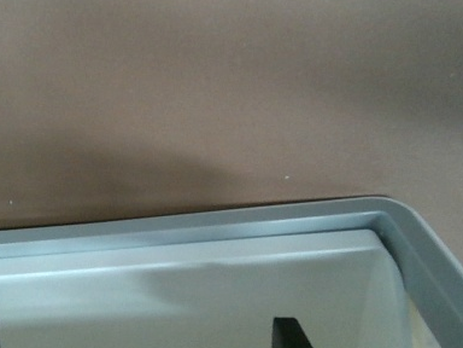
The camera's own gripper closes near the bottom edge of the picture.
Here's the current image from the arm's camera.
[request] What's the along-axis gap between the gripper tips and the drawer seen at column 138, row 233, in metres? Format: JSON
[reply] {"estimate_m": 0.039}
